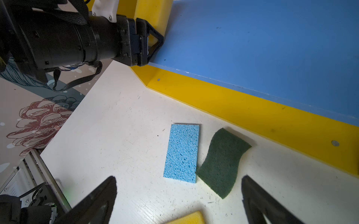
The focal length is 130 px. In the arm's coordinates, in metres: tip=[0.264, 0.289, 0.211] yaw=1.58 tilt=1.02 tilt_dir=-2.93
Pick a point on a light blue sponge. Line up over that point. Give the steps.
Light blue sponge: at (182, 153)
Spot straight below the gripper: (208, 187)
Error right in the picture ≈ -0.052 m
Error up in the picture ≈ 0.064 m
Picture right, in the arm's axes = (cos(yaw), sin(yaw)) = (cos(1.58), sin(1.58)) = (-0.009, 1.000)
Picture up, in the arm's axes = (-sin(yaw), cos(yaw)) = (-1.000, -0.009)
Move = error right * picture right + error up * picture up = -0.052 * (-0.009, 1.000) + 0.064 * (-1.000, -0.009) = (-0.064, -0.053) m
Goal = tip + move = (0.264, 0.289) + (-0.064, -0.053) = (0.200, 0.236) m
Length of the move = sqrt((-0.064)^2 + (-0.053)^2) = 0.083 m
Lined up before moving (within 0.02 m)? 0.083 >= 0.02, so no
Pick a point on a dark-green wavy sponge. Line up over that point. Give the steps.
Dark-green wavy sponge: at (223, 160)
Spot straight below the gripper: (208, 187)
Error right in the picture ≈ 0.035 m
Error up in the picture ≈ 0.044 m
Picture right, in the arm's axes = (cos(yaw), sin(yaw)) = (cos(1.58), sin(1.58)) = (-0.009, 1.000)
Picture up, in the arm's axes = (-sin(yaw), cos(yaw)) = (-1.000, -0.009)
Move = error right * picture right + error up * picture up = 0.035 * (-0.009, 1.000) + 0.044 * (-1.000, -0.009) = (-0.044, 0.035) m
Goal = tip + move = (0.264, 0.289) + (-0.044, 0.035) = (0.220, 0.324) m
Length of the move = sqrt((-0.044)^2 + 0.035^2) = 0.056 m
Lined up before moving (within 0.02 m)? 0.056 >= 0.02, so no
